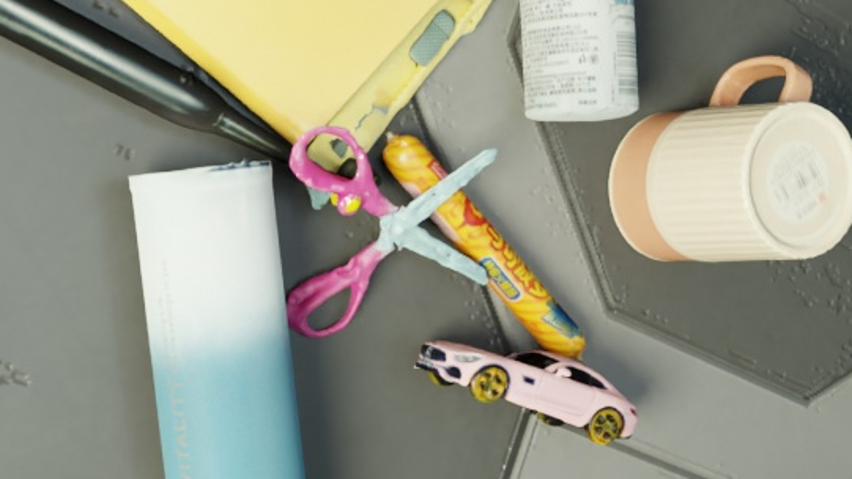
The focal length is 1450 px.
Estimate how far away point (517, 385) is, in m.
0.71
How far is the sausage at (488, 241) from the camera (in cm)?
73.5
